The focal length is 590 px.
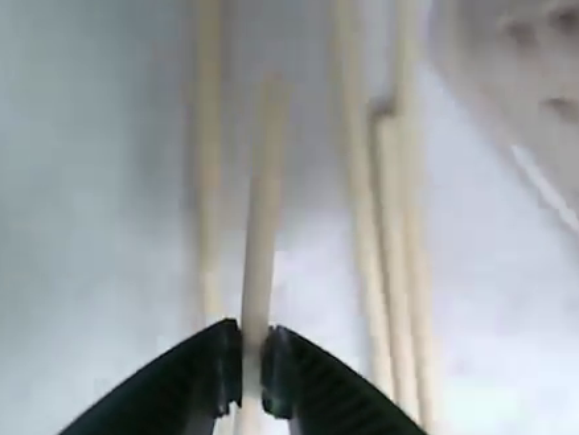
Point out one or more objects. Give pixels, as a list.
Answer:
- wooden chopsticks (263,198)

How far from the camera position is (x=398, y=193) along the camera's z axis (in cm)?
15.1

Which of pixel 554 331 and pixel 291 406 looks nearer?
pixel 291 406

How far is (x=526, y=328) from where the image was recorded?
6.32 inches

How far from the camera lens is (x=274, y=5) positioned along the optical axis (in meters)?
0.141

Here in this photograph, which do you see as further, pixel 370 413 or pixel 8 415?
pixel 8 415

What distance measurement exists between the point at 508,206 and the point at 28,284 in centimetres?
12.3

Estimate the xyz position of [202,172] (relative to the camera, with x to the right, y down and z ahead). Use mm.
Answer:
(-21, -11, 146)

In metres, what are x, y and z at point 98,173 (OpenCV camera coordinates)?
(-0.046, -0.010, 0.144)

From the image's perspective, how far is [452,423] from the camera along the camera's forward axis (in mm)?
164

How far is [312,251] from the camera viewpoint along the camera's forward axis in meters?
0.152

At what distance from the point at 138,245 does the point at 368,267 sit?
0.059 m

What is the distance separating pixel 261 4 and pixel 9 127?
0.213ft

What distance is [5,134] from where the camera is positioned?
5.51 inches

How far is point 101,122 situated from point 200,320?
0.055 metres

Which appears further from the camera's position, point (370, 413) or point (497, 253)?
point (497, 253)

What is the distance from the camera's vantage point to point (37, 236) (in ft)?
0.477

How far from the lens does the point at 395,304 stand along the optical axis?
156mm
